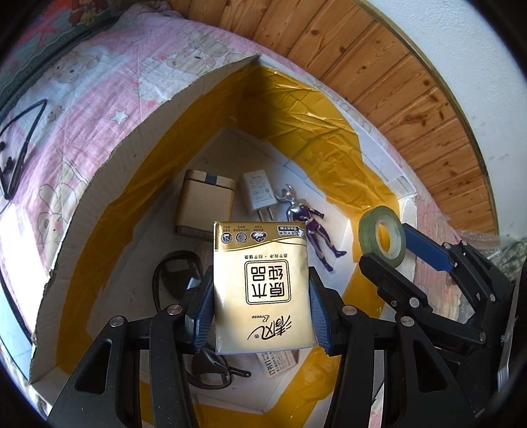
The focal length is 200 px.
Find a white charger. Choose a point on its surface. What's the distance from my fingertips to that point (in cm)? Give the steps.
Where the fingertips would meet: pixel (260, 271), depth ≈ 13.1 cm
White charger: pixel (257, 191), depth ≈ 21.4 cm
Ahead = object depth - fingertip depth = 21.4 - 13.1 = 8.3 cm
Right of the fingertips ≈ -0.4 cm
Down from the fingertips ≈ -6.3 cm
Straight-line distance = √(ahead² + right² + down²) = √(8.3² + (-0.4)² + (-6.3)²) = 10.4 cm
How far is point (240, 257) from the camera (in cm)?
10.2
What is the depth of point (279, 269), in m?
0.10
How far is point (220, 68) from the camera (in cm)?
11.7
